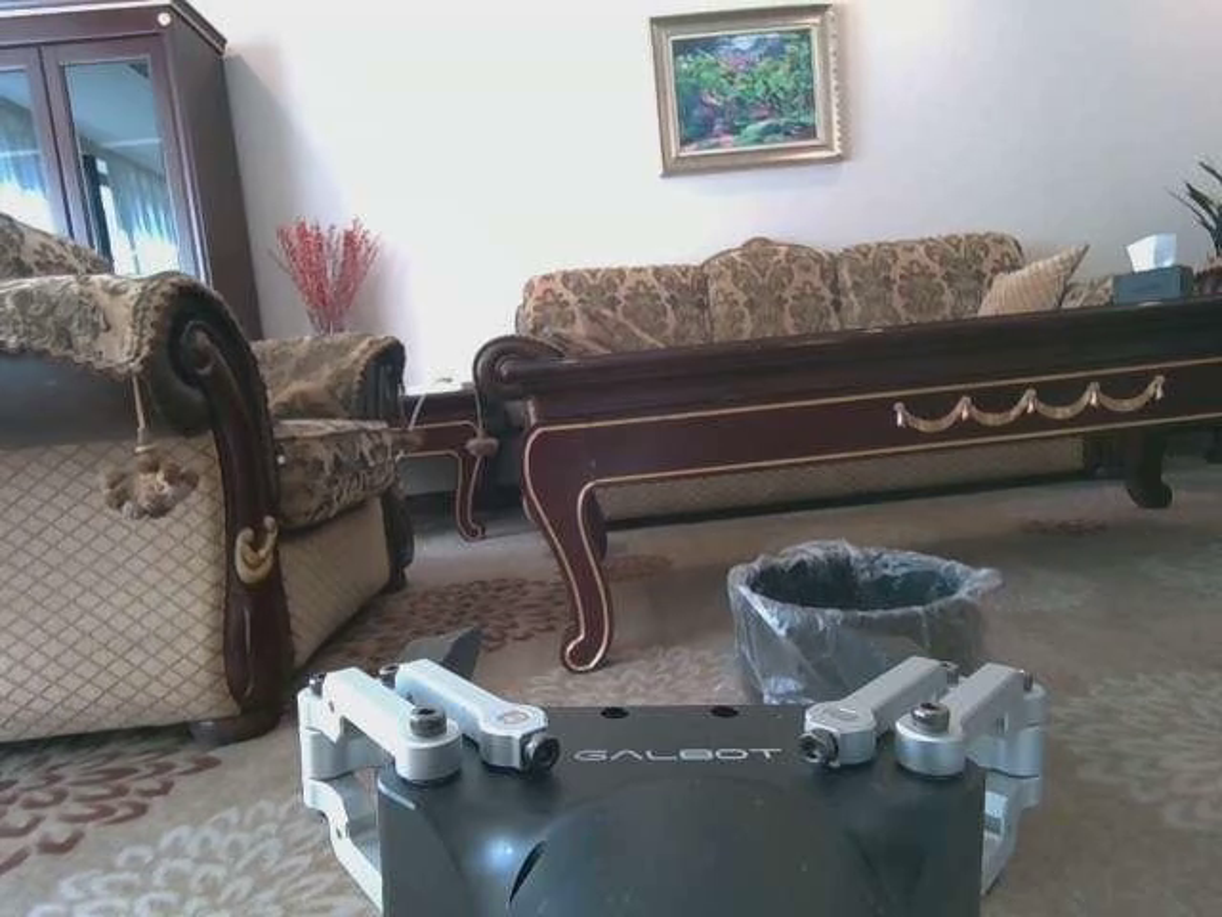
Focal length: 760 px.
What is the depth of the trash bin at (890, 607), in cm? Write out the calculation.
Actual size ≈ 21.9 cm
Edges: (736, 636), (993, 589)
Size in the image = √((993 - 736)² + (636 - 589)²) = 261 px
Depth = focal length × actual size / size in the image = 760 × 21.9 / 261 = 63.8 cm
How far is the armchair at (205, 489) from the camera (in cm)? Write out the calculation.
Actual size ≈ 64.6 cm
Edges: (205, 287), (205, 740)
Size in the image = 740 - 287 = 453 px
Depth = focal length × actual size / size in the image = 760 × 64.6 / 453 = 108.4 cm
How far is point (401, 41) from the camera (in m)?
3.132
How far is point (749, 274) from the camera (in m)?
2.997
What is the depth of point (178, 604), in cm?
103.4
